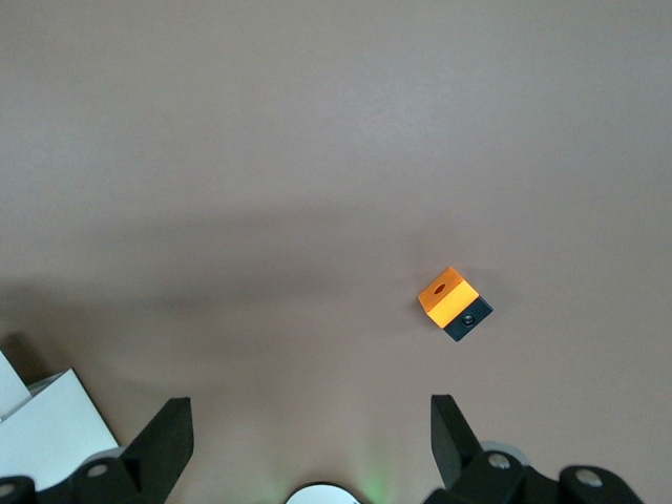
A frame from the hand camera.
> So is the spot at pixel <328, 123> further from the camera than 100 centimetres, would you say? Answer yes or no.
no
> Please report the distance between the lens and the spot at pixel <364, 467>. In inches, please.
Somewhere near 28.8 inches.
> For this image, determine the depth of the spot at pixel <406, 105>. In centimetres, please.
It's roughly 57.5 centimetres from the lens.
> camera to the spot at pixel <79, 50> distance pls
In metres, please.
About 0.559 metres from the camera.
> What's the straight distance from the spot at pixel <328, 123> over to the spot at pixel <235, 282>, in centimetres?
Looks like 28.2 centimetres.
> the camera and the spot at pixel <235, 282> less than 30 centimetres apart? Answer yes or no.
no
